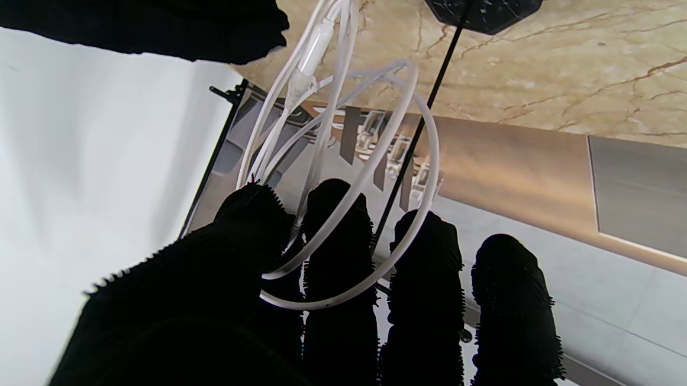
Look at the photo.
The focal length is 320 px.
How far is it from the spot at column 496, row 80 over to the spot at column 589, row 226 (inches)? A rough figure will do. 9 inches
Compare the depth of the spot at column 496, row 80 and the spot at column 123, row 105. Which is farther? the spot at column 123, row 105
Relative to the camera, is the spot at column 510, row 83 nearer than the spot at column 24, row 204? Answer yes or no. yes
Based on this photo, what's the distance between the spot at column 48, row 15 and the spot at column 24, row 204 (inches)? A rough figure will do. 61 inches
Who's farther from the camera here, the spot at column 670, row 90 or the spot at column 589, row 226? the spot at column 589, row 226
Let me know the depth of the spot at column 48, row 15. (in inches) A rough figure will do. 7 inches
